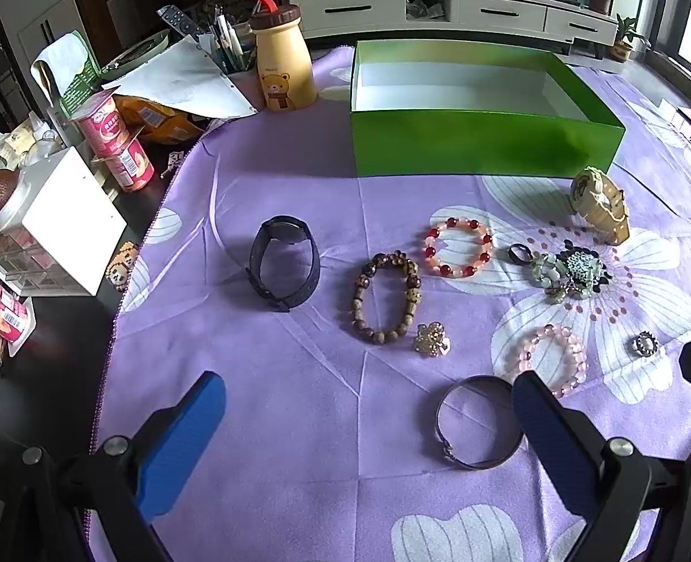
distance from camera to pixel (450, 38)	153.8 centimeters
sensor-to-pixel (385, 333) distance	23.1 centimeters
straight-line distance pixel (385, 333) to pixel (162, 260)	21.6 centimeters
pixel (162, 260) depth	29.4 centimeters
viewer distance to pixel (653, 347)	19.2 centimeters
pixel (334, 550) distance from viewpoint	16.0 centimeters
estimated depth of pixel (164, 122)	34.8 centimeters
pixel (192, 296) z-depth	26.9 centimeters
